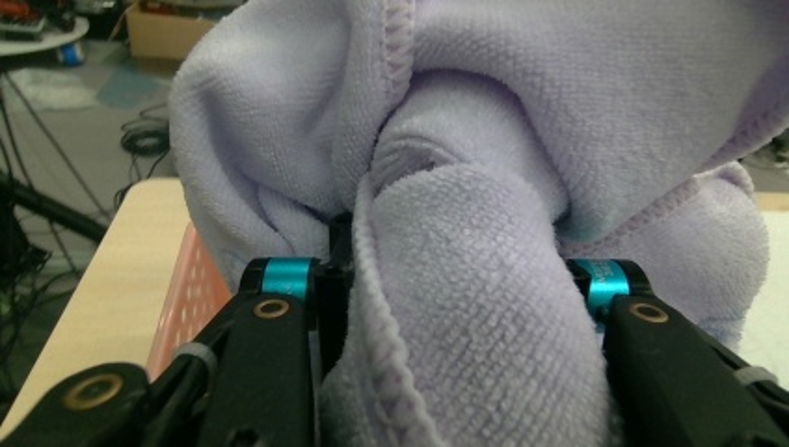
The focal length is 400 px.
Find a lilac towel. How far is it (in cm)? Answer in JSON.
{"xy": [521, 131], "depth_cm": 8.0}
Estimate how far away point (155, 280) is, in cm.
39.6
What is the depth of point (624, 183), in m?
0.084
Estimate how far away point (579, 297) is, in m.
0.067
